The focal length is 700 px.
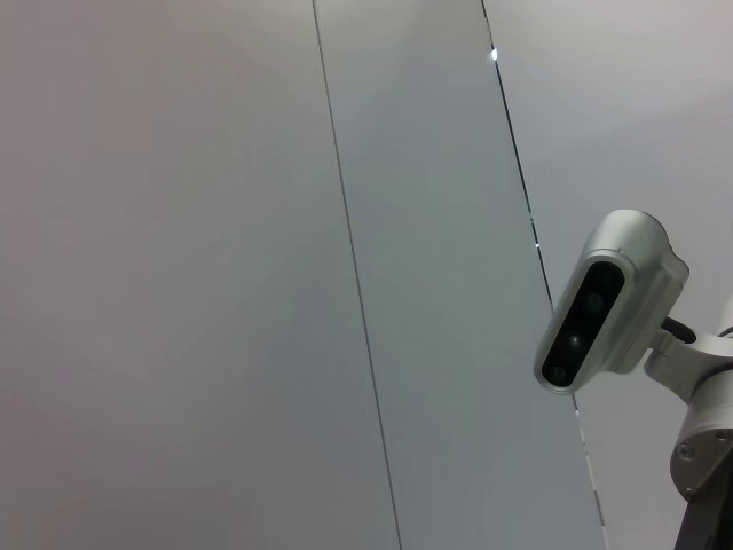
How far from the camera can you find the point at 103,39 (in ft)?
1.861

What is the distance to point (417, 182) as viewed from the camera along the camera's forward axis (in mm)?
834

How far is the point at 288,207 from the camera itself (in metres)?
0.667

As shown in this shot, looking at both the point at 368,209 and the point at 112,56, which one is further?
the point at 368,209

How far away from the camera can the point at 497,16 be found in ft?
3.501

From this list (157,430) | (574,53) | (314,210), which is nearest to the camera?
(157,430)

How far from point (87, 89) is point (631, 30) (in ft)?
2.284

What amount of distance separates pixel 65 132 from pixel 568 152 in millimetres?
675

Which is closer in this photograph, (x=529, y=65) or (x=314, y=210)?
(x=314, y=210)

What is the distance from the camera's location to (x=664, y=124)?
87.8 centimetres

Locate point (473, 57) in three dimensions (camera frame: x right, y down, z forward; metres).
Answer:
(0.164, -0.315, 1.004)

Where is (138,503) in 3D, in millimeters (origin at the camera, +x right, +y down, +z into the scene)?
(-152, 155, 484)

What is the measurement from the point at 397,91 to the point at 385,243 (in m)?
0.213

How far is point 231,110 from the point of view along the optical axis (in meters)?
0.649

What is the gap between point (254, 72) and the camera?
2.245 ft

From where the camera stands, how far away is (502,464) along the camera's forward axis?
31.63 inches

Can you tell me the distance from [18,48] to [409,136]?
45.6 cm

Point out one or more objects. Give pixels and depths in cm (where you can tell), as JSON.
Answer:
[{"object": "grey bracket", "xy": [704, 391]}, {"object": "pale grey wall", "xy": [230, 276], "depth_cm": 59.4}]
